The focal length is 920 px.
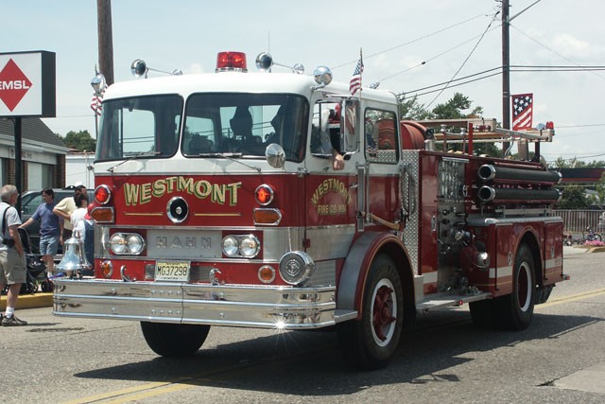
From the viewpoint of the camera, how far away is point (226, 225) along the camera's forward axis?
7.70 meters

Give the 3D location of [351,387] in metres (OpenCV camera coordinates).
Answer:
(0.40, 1.54, 7.62)

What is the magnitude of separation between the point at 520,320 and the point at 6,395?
21.3 ft

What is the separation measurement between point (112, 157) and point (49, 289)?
301 inches

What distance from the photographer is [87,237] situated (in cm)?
1520

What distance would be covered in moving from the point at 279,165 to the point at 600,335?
5468 millimetres

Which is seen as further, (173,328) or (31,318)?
(31,318)

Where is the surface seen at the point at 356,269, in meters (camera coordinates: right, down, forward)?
(0.47, 0.58, 8.00)

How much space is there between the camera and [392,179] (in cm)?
915

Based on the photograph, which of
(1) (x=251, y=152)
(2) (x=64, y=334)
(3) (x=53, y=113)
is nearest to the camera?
(1) (x=251, y=152)

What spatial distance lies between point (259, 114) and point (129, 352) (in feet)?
10.4

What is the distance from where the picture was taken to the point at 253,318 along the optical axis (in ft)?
23.8

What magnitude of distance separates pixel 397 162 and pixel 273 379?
2655 millimetres

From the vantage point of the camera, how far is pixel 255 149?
7727 millimetres

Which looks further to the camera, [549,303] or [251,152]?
[549,303]

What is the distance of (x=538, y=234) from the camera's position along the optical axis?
39.3 ft

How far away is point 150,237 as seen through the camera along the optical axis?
8.07 metres

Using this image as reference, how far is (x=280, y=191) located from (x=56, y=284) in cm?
218

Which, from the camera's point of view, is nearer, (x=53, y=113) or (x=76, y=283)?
(x=76, y=283)

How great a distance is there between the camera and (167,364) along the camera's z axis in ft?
28.8

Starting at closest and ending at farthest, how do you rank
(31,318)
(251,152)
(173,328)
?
(251,152), (173,328), (31,318)

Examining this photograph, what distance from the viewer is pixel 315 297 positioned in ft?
23.6

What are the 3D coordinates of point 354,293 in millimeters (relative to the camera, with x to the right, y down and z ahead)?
(439, 781, 7832)
